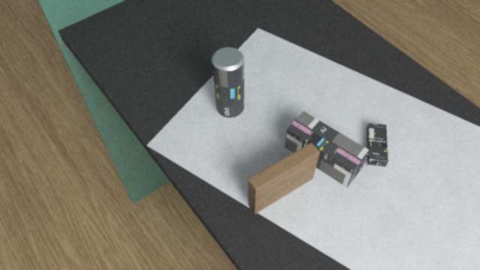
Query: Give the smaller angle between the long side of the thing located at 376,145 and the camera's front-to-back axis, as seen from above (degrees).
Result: 9
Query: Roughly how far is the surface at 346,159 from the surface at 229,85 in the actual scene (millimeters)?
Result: 225
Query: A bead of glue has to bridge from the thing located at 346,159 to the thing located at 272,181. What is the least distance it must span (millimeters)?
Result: 14
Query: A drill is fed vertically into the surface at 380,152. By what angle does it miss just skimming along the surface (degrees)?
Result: 90
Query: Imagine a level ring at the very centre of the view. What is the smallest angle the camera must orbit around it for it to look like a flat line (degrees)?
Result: 55
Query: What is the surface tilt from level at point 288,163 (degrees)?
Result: 0
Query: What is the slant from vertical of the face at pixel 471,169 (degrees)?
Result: 90
